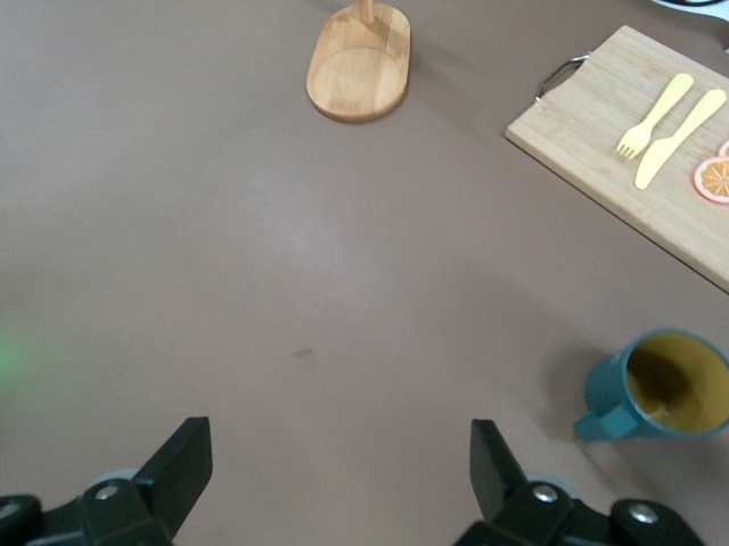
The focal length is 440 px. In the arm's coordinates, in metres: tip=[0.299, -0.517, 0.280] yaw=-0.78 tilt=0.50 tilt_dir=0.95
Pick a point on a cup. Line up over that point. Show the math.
Cup: at (662, 387)
Going straight down, the gripper lands at: (384, 456)
Error right in the image ≈ 0.264 m
Error up in the image ≈ 0.056 m
Image right, in the arm's axes = (cos(yaw), sin(yaw)) = (cos(-0.78), sin(-0.78)) = (0.711, -0.703)
Image up, in the arm's axes = (-sin(yaw), cos(yaw)) = (0.703, 0.711)
Move = error right × image right + error up × image up = 0.264 × (0.711, -0.703) + 0.056 × (0.703, 0.711) = (0.227, -0.146) m
Goal = tip + move = (0.299, -0.517) + (0.227, -0.146) = (0.526, -0.663) m
Length of the move = √(0.227² + (-0.146)²) = 0.270 m
Lined up already (within 0.02 m)? 0.270 ≥ 0.02, so no
